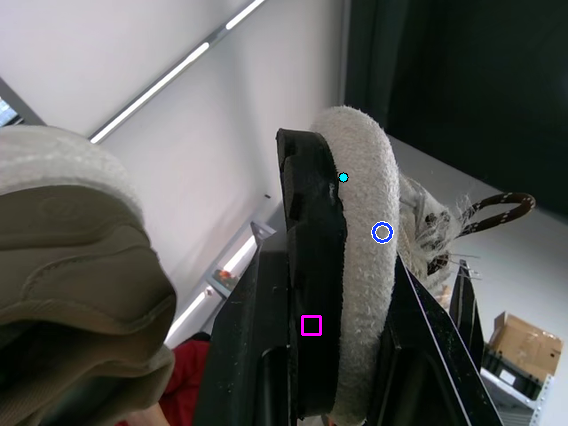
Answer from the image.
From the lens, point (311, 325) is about 63 millimetres away.
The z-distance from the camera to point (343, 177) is 70 millimetres.
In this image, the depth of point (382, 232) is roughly 64 millimetres.
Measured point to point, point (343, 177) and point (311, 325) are 29 millimetres apart.
